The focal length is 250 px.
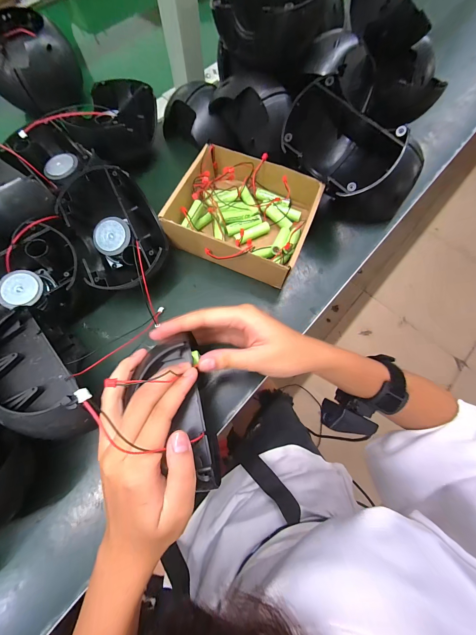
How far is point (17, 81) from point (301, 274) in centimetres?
48.9

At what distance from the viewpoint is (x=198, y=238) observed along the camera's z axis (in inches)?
11.63

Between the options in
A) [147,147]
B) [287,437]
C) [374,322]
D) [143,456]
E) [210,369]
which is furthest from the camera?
[374,322]

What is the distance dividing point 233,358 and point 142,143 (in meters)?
0.359

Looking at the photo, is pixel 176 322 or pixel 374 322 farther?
pixel 374 322

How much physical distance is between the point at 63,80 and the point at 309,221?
443 millimetres

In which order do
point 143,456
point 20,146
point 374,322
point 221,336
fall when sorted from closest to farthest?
point 143,456
point 221,336
point 20,146
point 374,322

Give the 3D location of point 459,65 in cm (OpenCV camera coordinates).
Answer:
(46.0, -52.3, 52.3)

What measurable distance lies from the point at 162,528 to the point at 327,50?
50.8 cm

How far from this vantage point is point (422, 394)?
0.299m

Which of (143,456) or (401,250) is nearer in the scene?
(143,456)

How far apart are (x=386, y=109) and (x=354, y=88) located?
73 millimetres

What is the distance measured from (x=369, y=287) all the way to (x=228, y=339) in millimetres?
1086

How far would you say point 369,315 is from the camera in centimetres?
112.6

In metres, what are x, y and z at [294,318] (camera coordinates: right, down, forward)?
(0.069, 0.001, 0.310)

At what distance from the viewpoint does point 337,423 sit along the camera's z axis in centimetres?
28.4

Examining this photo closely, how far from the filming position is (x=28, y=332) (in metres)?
0.229

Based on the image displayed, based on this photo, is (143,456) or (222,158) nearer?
(143,456)

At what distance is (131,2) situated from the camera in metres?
0.615

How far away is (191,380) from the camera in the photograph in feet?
0.661

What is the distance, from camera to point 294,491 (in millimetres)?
387

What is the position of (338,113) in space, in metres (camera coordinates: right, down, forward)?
(0.119, -0.241, 0.298)

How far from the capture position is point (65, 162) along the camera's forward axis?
32.0 cm
